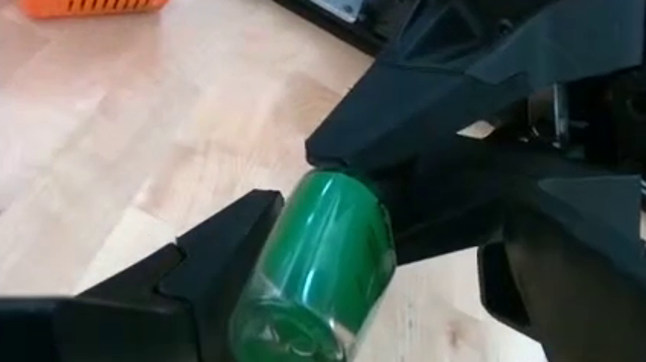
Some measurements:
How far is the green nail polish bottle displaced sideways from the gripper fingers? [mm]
left 15

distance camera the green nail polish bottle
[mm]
73

